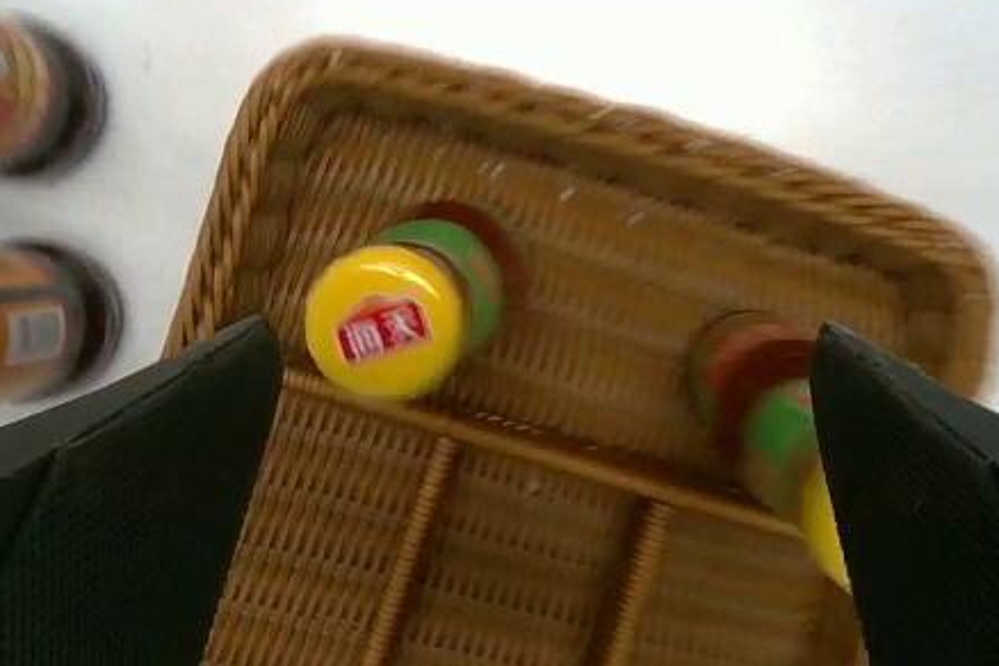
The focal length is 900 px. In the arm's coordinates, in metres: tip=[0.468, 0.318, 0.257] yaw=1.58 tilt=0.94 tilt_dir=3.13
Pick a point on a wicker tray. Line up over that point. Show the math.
Wicker tray: at (512, 573)
Going straight down, the gripper lands at: (548, 312)
Gap right in the image ≈ -0.015 m
Gap up in the image ≈ -0.110 m
Image right, in the arm's axes = (cos(yaw), sin(yaw)) = (cos(1.58), sin(1.58)) = (-0.009, 1.000)
Image up, in the arm's axes = (-sin(yaw), cos(yaw)) = (-1.000, -0.009)
Move = gap right × image right + gap up × image up = -0.015 × (-0.009, 1.000) + (-0.110) × (-1.000, -0.009) = (0.110, -0.014) m
New position = tip + move = (0.468, 0.318) + (0.110, -0.014) = (0.578, 0.304) m
Length of the move = √(0.110² + (-0.014)²) = 0.111 m
Lined up already (within 0.02 m)? 0.111 ≥ 0.02, so no
